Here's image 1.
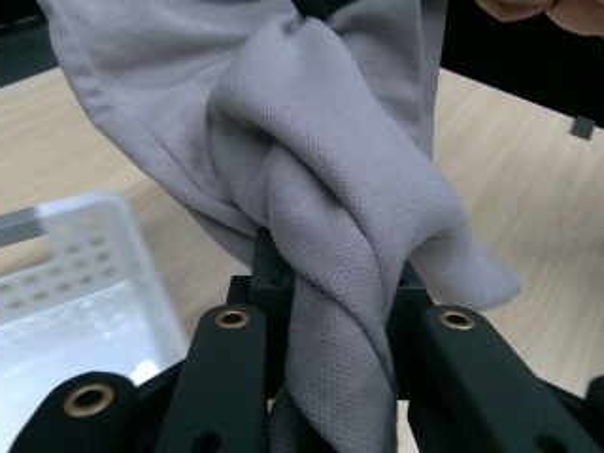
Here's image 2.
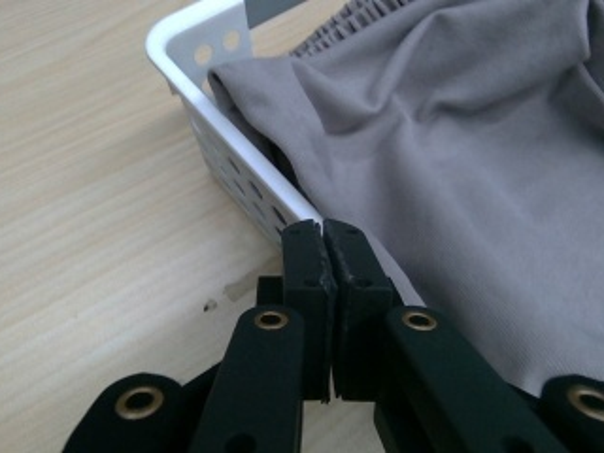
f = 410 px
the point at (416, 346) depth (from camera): 6.6 cm
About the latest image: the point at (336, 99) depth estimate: 17.5 cm
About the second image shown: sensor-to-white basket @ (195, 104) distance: 11.6 cm
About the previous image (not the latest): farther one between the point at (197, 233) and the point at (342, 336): the point at (197, 233)
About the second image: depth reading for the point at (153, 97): 23.4 cm
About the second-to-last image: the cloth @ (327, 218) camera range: 7.7 cm
